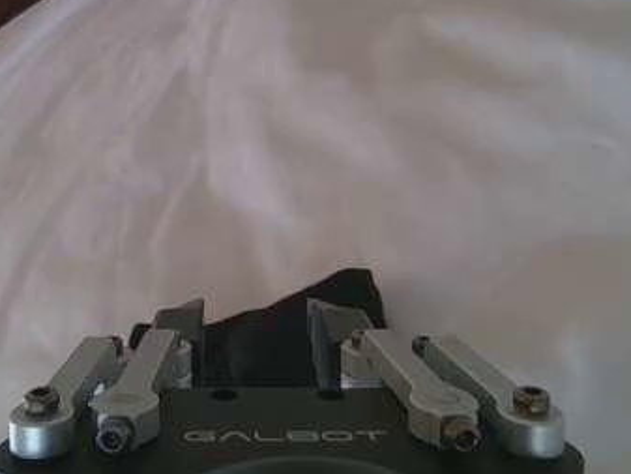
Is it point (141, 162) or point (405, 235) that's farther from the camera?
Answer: point (141, 162)
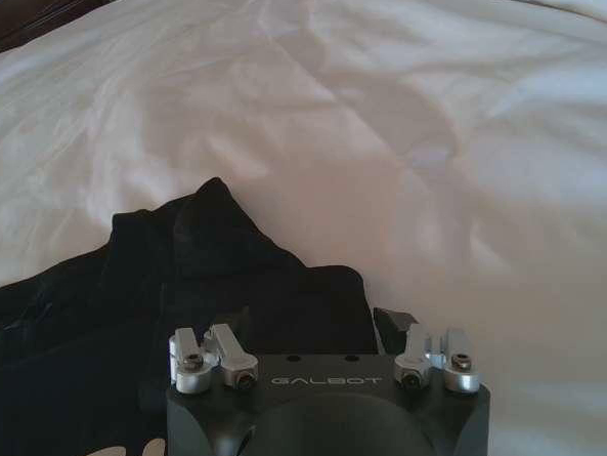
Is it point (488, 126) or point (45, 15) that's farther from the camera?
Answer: point (45, 15)
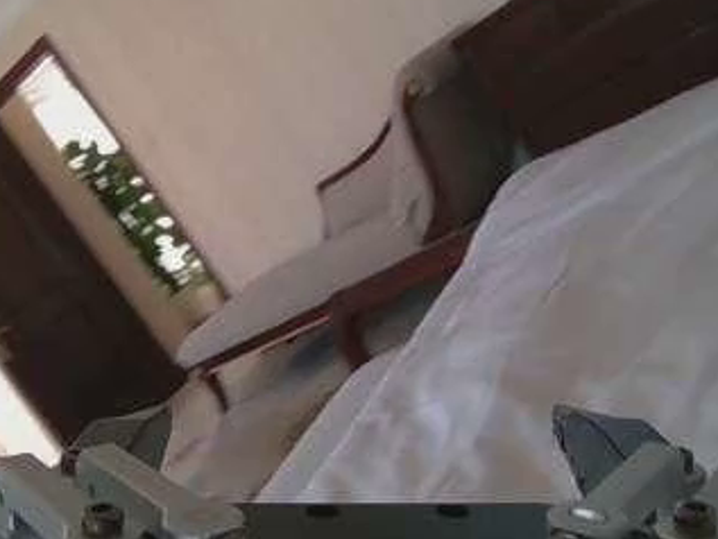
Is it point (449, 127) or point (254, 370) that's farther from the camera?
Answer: point (254, 370)
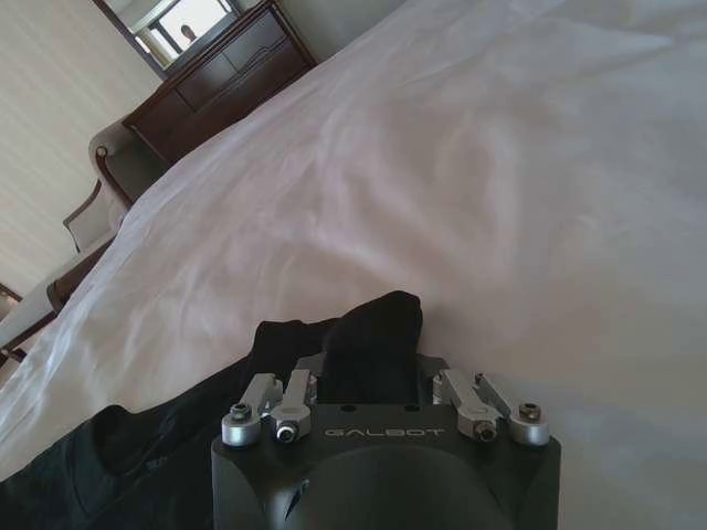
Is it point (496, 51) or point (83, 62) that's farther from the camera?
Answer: point (83, 62)
